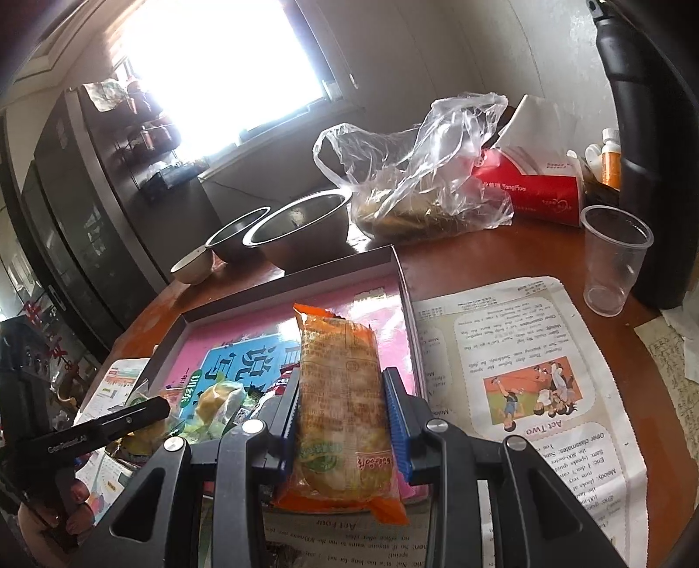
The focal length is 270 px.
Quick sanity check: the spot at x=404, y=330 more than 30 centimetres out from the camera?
no
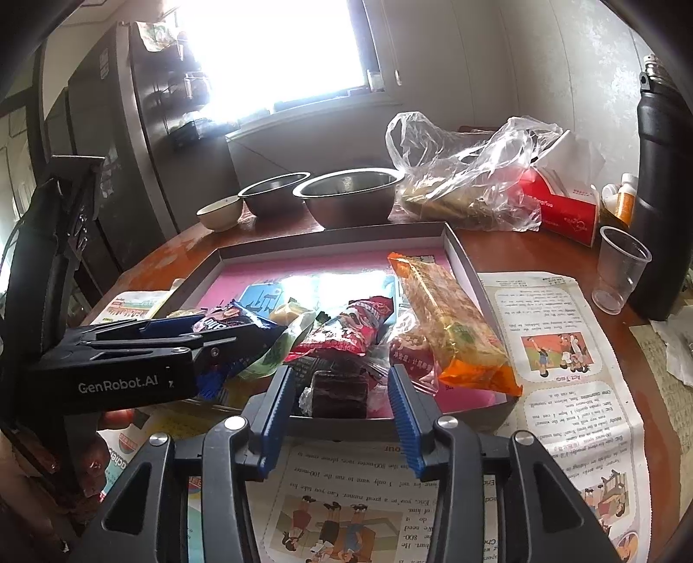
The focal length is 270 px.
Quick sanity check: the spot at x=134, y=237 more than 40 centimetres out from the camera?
yes
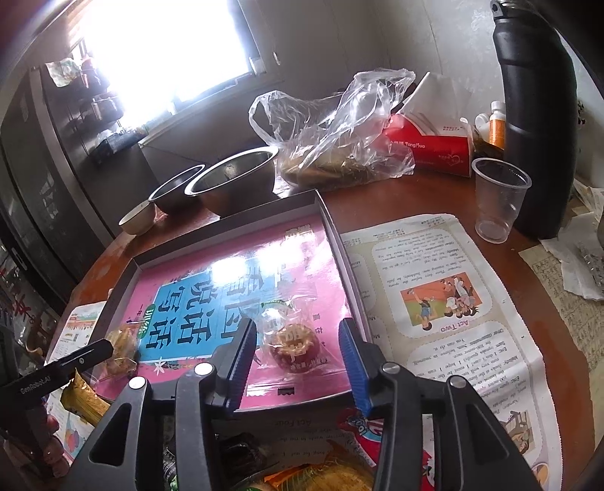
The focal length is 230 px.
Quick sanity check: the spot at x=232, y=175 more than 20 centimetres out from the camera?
yes
